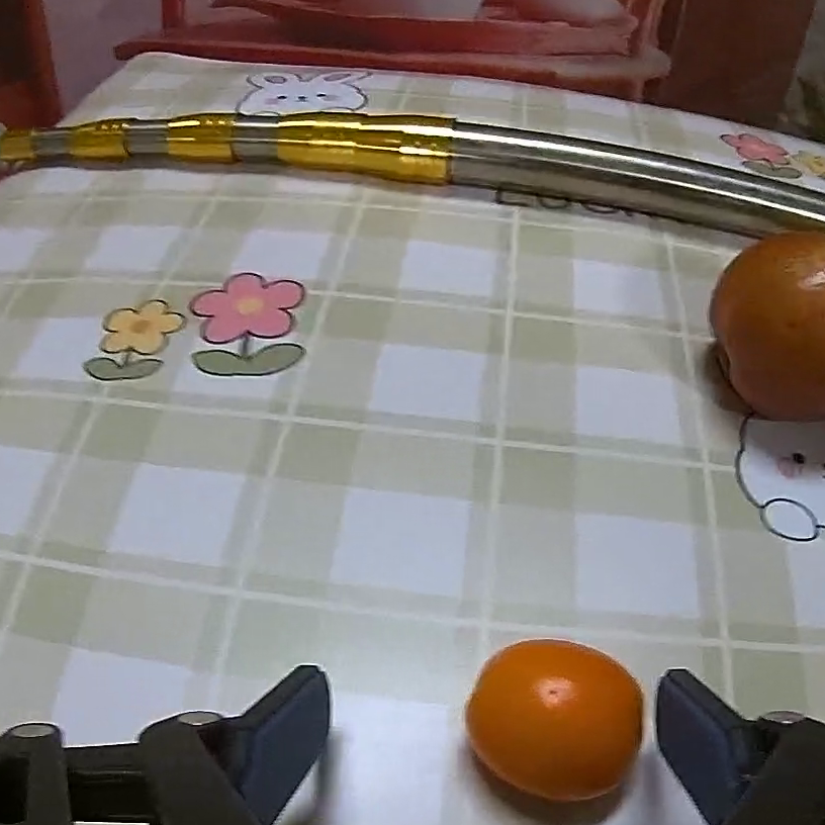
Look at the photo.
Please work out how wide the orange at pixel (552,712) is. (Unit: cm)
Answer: 3.6 centimeters
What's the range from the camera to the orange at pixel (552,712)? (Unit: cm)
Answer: 14.1 centimeters
